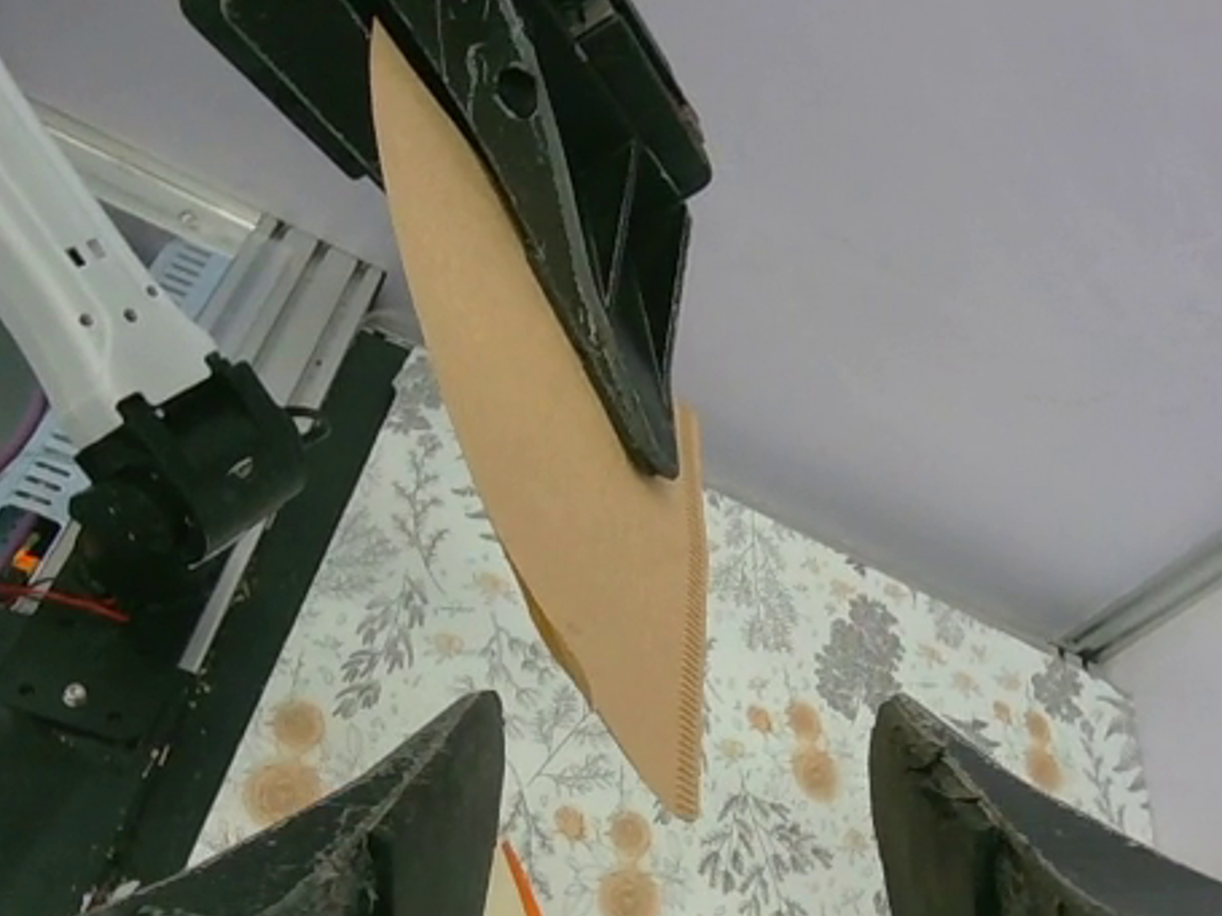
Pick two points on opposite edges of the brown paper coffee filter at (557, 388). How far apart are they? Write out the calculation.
True size ≈ 13.4 cm
Edge pixels: (426, 86), (700, 716)
Size in the image = √((700 − 426)² + (716 − 86)²) = 687 px
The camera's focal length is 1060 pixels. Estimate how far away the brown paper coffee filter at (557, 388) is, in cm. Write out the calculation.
Depth = focal length × true size ÷ size in the image = 1060 × 13.4 ÷ 687 = 20.7 cm
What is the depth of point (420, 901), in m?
0.104
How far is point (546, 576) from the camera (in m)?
0.183
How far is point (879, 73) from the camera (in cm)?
63.7
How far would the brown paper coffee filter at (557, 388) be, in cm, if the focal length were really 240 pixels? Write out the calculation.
Depth = focal length × true size ÷ size in the image = 240 × 13.4 ÷ 687 = 4.7 cm
